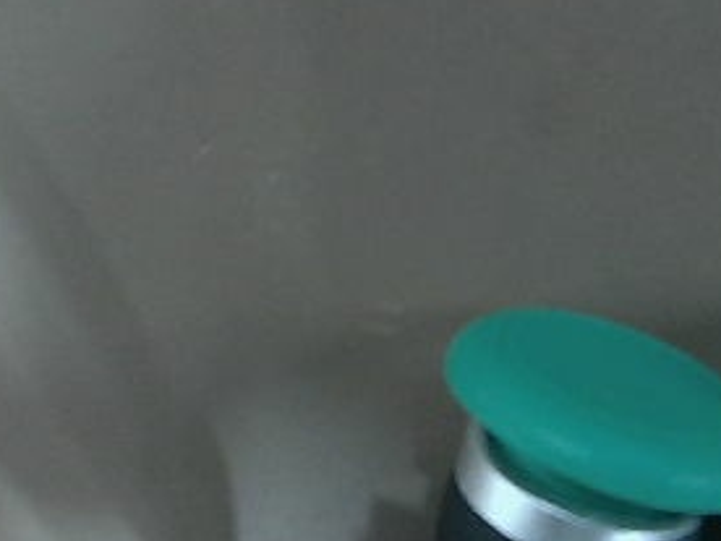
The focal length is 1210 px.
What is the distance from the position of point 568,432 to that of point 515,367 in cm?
1.0

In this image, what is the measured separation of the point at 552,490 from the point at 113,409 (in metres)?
0.061

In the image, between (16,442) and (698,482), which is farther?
(16,442)

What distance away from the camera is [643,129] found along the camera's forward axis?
15.3 centimetres

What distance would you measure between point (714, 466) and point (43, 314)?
8.4 centimetres

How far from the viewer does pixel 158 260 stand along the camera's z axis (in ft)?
0.510

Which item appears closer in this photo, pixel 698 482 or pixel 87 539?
pixel 698 482

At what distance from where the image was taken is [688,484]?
0.125 metres

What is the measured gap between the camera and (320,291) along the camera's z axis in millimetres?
157

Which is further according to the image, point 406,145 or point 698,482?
point 406,145

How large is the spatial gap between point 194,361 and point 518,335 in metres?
0.044

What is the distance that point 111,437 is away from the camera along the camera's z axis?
0.531 ft

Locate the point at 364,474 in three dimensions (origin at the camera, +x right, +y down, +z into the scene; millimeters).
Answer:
(1, 27, 165)

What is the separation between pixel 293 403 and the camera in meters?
0.162

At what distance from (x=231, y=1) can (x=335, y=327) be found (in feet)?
0.144

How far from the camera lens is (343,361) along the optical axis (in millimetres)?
160

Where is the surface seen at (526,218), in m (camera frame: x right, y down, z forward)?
(0.021, -0.007, 0.156)

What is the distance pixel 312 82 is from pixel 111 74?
2.4cm

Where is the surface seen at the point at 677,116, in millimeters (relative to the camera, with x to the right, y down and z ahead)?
(41, -20, 153)

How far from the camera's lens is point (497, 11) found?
0.148 metres

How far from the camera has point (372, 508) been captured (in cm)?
16.7
